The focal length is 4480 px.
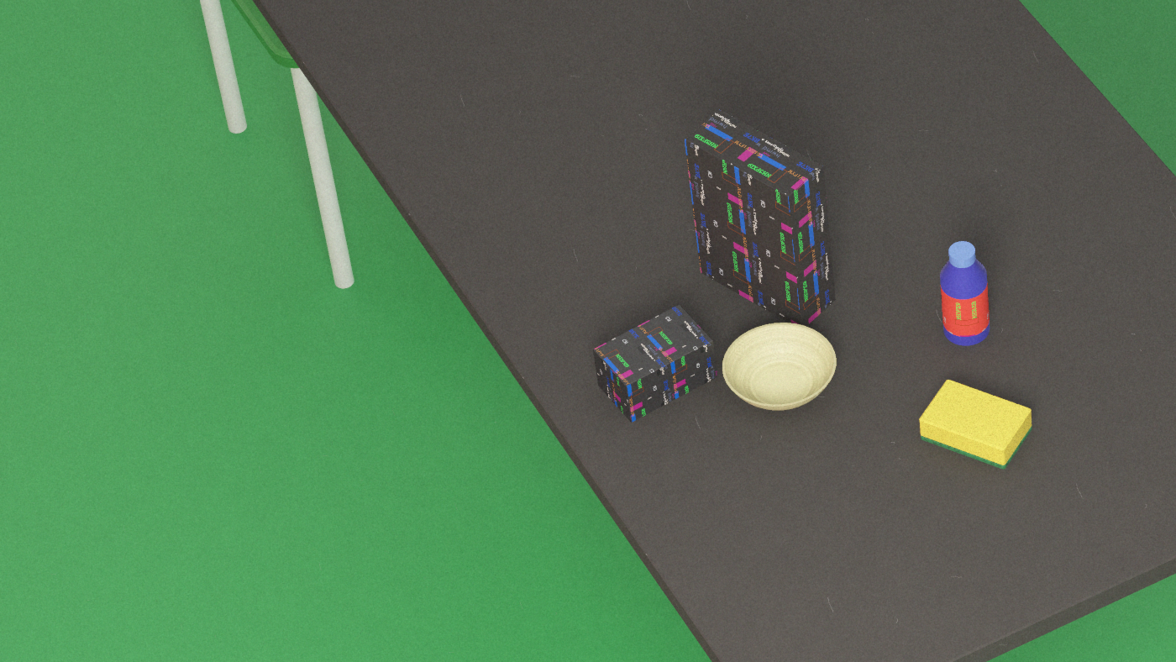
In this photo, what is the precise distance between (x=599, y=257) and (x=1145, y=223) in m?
0.644

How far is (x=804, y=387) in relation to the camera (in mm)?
5136

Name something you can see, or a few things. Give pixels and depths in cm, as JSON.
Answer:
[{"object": "bottle", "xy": [964, 296], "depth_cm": 510.2}, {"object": "bowl", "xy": [779, 365], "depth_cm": 516.3}]

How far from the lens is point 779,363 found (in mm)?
5166

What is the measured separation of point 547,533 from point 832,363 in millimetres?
1030

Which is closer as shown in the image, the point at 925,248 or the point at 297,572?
the point at 925,248

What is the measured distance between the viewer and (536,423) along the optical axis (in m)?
6.203

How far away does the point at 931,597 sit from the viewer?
16.101 ft

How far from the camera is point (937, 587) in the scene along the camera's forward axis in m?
4.917

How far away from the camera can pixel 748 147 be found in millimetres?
5106

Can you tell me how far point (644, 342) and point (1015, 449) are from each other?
1.453ft

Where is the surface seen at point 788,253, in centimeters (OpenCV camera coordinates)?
(22.9, -8.9, 511.9)

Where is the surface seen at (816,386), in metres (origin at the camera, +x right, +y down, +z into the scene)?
(0.261, 0.063, 5.129)

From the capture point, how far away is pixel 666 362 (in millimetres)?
5105

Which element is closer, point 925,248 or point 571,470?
point 925,248

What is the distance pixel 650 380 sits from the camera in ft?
16.745

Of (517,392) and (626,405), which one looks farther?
(517,392)

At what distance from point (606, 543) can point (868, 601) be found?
45.75 inches
